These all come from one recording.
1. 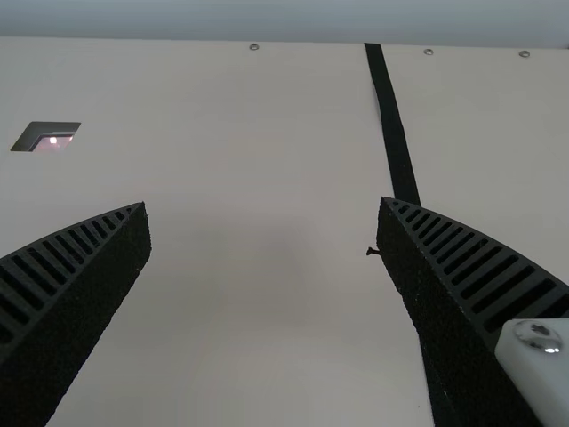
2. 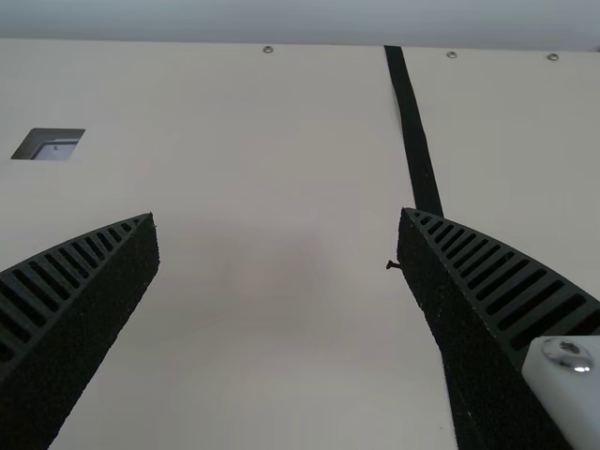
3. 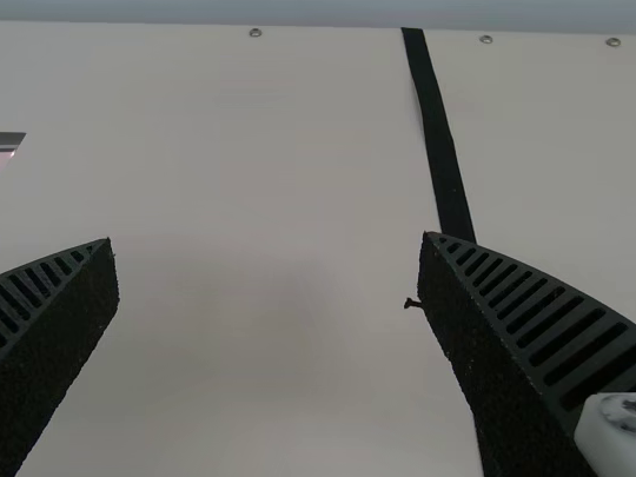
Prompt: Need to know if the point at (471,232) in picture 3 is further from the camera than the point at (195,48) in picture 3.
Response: no

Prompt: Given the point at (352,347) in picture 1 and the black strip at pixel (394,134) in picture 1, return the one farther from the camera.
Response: The more distant is the black strip at pixel (394,134) in picture 1.

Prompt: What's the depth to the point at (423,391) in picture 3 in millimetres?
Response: 268 millimetres or so.

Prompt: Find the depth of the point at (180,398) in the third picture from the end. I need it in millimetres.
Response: 231 millimetres or so.

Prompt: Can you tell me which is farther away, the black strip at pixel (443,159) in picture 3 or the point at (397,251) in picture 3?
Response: Probably the black strip at pixel (443,159) in picture 3.

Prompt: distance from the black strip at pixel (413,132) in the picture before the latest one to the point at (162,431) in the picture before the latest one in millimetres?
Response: Straight line: 356 millimetres.

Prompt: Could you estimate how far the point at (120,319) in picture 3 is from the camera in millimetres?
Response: The camera is 284 millimetres from the point at (120,319) in picture 3.

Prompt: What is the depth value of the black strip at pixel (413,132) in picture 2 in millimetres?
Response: Looks like 400 millimetres.

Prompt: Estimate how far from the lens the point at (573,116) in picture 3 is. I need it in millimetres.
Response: Its depth is about 439 millimetres.

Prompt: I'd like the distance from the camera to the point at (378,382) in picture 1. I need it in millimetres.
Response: About 240 millimetres.

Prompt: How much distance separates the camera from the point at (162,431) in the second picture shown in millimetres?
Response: The point at (162,431) in the second picture shown sits about 228 millimetres away.

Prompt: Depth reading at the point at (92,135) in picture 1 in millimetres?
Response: The point at (92,135) in picture 1 sits about 386 millimetres away.

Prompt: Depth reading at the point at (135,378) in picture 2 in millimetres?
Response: It's 246 millimetres away.

